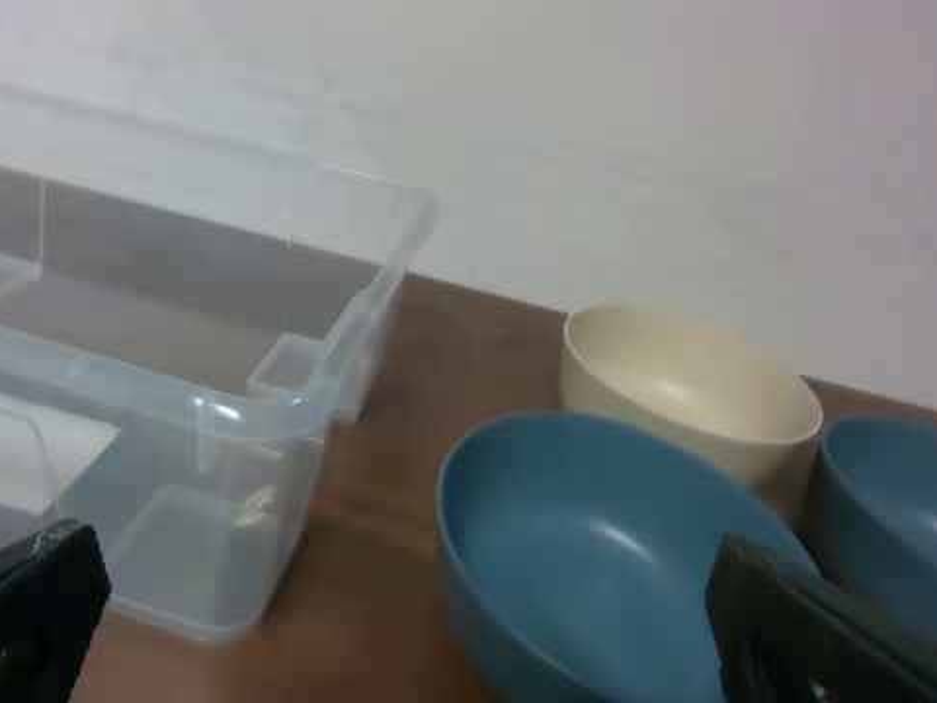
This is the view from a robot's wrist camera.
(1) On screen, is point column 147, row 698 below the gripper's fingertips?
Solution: Yes.
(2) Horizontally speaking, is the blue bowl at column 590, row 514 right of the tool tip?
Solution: yes
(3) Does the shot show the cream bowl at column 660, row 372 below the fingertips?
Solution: No.
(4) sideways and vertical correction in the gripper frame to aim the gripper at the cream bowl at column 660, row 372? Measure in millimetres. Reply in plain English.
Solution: The in-plane displacement from the gripper axis to the cream bowl at column 660, row 372 amounts to 203 mm to the right and 149 mm down.
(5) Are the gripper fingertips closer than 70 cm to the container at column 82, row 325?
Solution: yes
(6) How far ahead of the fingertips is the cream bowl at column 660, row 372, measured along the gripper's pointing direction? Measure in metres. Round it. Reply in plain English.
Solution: The forward offset of the cream bowl at column 660, row 372 from the gripper's fingertips along the tool axis is 0.37 m.
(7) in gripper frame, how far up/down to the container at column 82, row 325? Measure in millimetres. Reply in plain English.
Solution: The up/down offset of the container at column 82, row 325 from the tool axis, in the end effector's frame, is 95 mm down.
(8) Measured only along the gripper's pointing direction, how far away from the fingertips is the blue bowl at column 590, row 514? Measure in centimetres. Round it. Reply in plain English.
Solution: The approach-axis offset between the TCP and the blue bowl at column 590, row 514 is 21 cm.
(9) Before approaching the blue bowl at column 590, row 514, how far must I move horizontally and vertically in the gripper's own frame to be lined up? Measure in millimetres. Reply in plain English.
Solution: Aligning the claw with the blue bowl at column 590, row 514 in the tool frame takes 105 mm to the right and 156 mm down.
